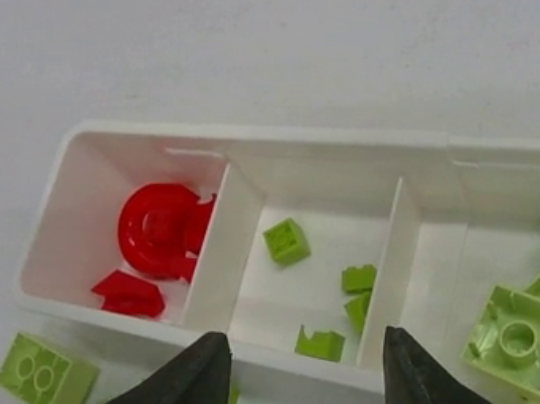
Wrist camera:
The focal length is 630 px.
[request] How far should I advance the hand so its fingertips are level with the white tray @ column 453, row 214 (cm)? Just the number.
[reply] 11.6
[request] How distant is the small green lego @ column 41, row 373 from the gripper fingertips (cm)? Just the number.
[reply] 23.8
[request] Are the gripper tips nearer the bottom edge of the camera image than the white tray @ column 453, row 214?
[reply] yes
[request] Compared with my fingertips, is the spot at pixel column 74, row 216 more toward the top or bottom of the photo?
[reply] top
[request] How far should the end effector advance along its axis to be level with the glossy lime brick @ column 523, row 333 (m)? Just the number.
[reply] 0.041
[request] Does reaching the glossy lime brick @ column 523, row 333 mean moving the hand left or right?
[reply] right
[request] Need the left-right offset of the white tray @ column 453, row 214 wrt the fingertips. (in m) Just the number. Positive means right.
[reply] 0.062
